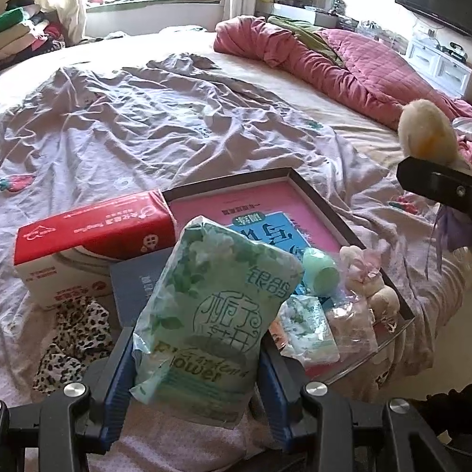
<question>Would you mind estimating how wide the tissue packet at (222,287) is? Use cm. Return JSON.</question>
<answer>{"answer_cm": 4.5}</answer>
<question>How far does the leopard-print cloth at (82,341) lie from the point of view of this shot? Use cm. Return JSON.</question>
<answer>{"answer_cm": 24.4}</answer>
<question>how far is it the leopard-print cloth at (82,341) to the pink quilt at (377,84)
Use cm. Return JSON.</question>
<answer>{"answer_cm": 100.4}</answer>
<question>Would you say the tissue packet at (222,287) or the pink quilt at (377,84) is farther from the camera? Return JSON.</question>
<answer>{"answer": "pink quilt"}</answer>
